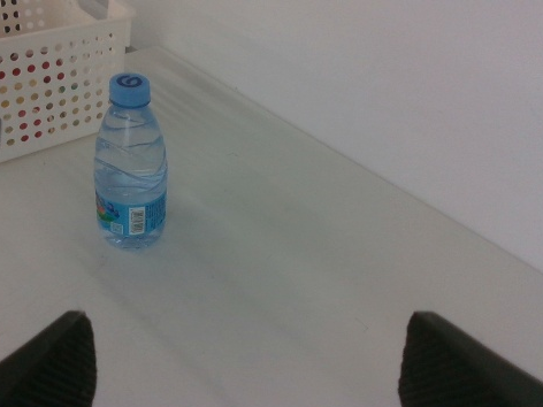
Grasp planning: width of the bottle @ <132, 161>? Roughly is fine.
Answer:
60 millimetres.
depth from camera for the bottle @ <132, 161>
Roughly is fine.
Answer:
429 millimetres.
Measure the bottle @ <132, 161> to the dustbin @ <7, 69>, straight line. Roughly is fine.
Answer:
180 millimetres.
